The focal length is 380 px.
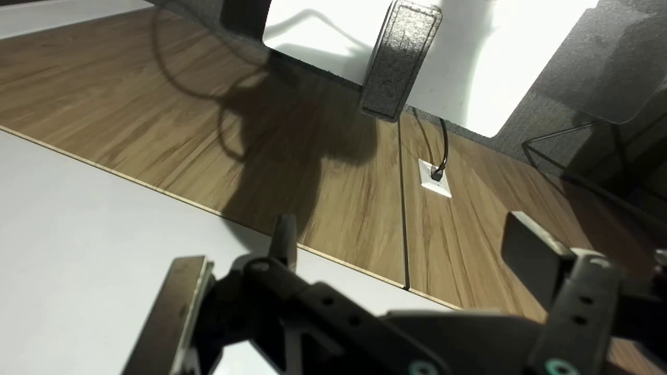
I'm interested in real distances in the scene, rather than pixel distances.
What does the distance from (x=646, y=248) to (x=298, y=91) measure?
113.8 centimetres

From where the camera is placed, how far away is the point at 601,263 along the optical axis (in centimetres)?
11.5

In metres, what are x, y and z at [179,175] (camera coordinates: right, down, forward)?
(-0.275, -0.022, 0.686)

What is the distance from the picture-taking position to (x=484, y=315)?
95mm

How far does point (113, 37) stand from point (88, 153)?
1.943 feet

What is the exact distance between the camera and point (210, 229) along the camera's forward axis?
0.60m

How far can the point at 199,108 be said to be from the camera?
0.91 meters

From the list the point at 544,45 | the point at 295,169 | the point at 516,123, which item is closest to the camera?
the point at 544,45

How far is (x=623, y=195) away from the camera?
133.3 cm

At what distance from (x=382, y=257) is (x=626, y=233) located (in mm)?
919

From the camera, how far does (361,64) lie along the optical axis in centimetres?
44.5

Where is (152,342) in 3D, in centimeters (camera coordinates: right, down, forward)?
(-3.9, 3.4, 8.4)

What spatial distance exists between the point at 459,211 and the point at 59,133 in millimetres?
833

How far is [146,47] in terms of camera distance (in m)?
1.08

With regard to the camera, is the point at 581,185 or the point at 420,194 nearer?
the point at 420,194

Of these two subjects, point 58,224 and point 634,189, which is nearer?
point 58,224

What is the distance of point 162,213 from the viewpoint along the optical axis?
59.1 cm

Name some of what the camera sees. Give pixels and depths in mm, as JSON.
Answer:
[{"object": "plugged outlet", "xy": [435, 179], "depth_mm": 1015}]
